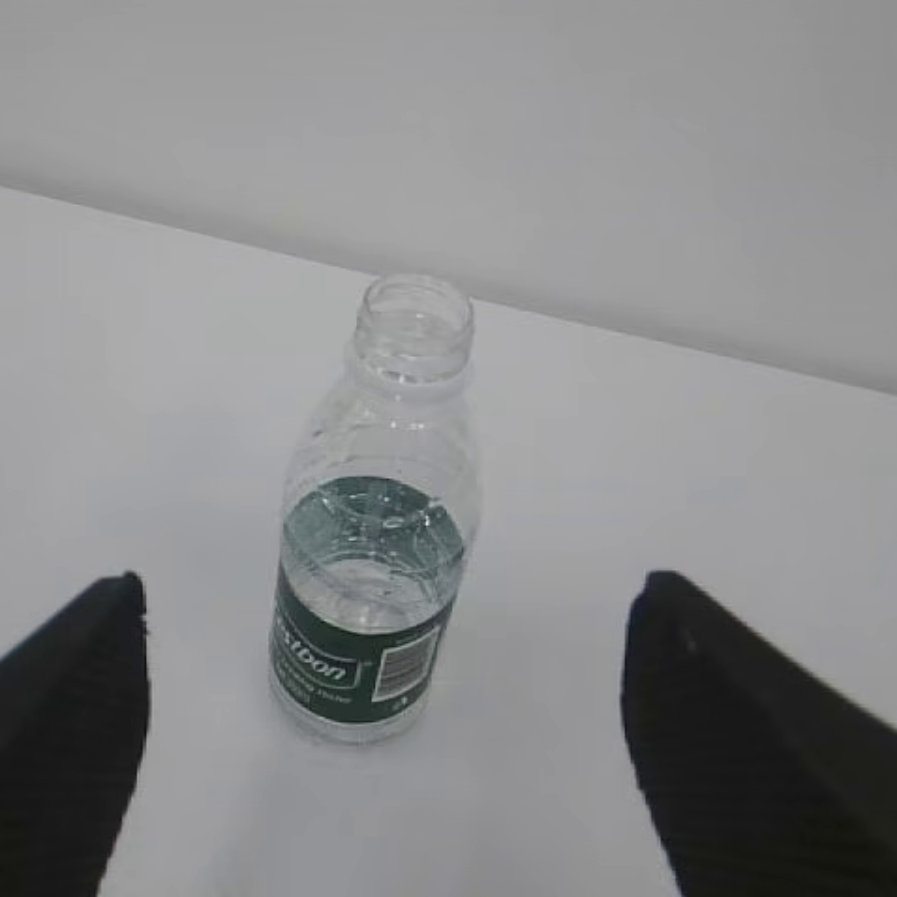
Is the bottle at (x=380, y=501) at a distance of less than 0.2 m from the tips of the gripper fingers?
Answer:
Yep
